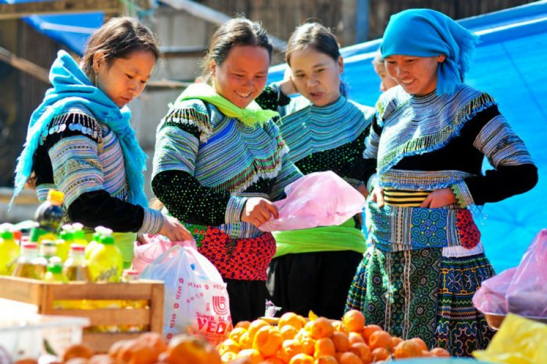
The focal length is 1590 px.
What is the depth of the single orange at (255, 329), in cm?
510.5
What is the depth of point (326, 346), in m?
4.832
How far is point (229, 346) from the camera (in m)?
5.016
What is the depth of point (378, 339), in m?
5.031
